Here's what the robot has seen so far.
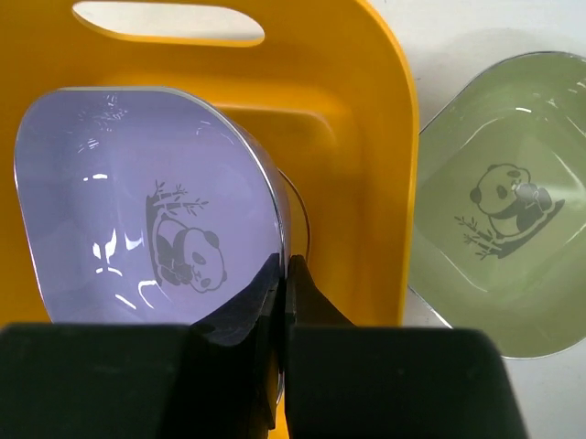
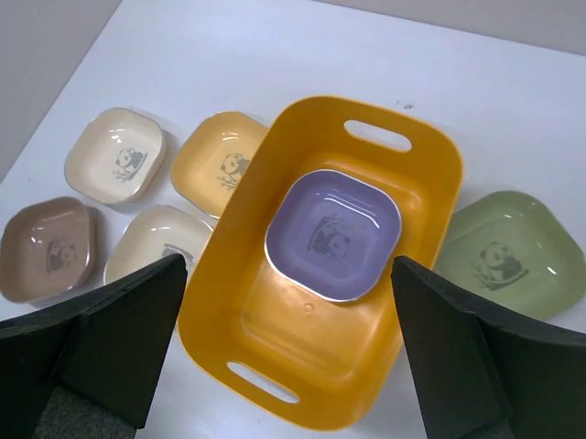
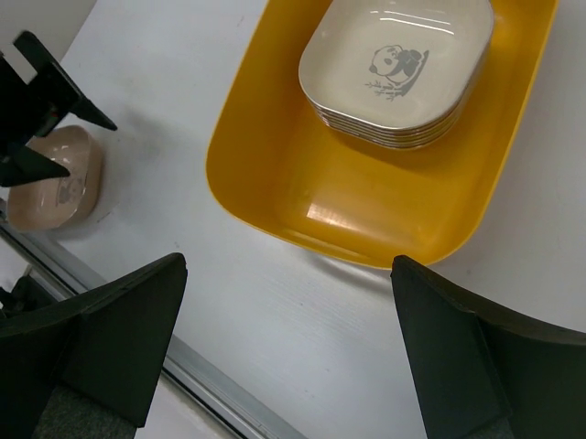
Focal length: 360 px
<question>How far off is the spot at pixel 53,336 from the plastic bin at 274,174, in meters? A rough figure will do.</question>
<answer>Looks like 0.31m.</answer>
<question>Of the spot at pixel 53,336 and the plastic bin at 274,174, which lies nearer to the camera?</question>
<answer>The spot at pixel 53,336, by the look of it.</answer>
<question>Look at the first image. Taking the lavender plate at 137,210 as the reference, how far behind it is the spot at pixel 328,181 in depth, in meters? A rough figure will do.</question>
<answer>It's 0.04m farther away.</answer>
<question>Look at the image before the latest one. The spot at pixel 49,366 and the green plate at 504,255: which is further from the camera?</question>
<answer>The green plate at 504,255 is more distant.</answer>
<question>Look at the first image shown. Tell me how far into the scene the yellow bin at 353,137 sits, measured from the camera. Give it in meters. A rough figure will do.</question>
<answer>The depth is 0.21m.</answer>
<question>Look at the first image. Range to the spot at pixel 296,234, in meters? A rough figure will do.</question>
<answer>Approximately 0.23m.</answer>
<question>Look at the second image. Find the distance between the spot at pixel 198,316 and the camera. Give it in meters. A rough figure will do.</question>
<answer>Close to 0.37m.</answer>
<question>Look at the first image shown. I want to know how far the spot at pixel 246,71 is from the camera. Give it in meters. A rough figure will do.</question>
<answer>Around 0.20m.</answer>
